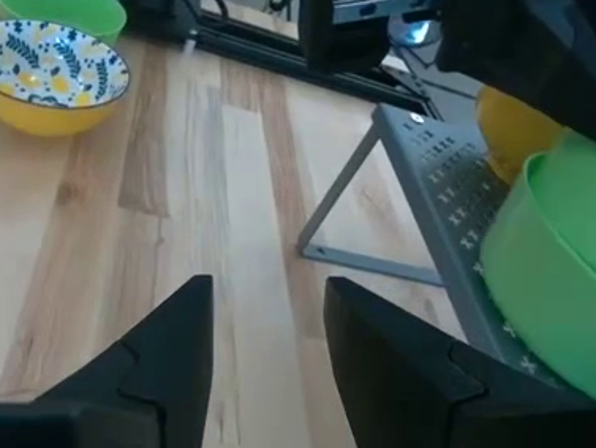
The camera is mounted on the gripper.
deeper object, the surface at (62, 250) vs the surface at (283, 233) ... The surface at (283, 233).
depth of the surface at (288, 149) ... 20.2in.
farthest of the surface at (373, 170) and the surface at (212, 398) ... The surface at (373, 170).
